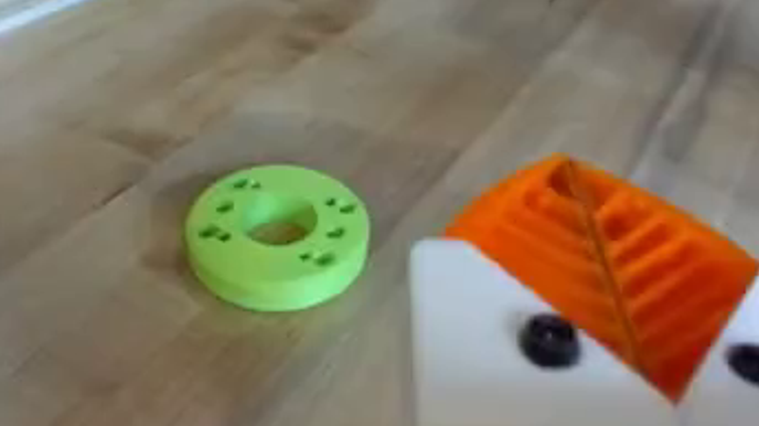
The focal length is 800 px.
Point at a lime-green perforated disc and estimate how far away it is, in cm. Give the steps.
Location: (279, 221)
Edges: (186, 238), (367, 238)
Size in pixels = 367 - 186 = 181 px
Physical size: about 8.7 cm
Depth = focal length * physical size / size in pixels = 800 * 8.7 / 181 = 38.5 cm
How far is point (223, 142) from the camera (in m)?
0.48
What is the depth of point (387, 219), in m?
0.43
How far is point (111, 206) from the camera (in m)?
0.43
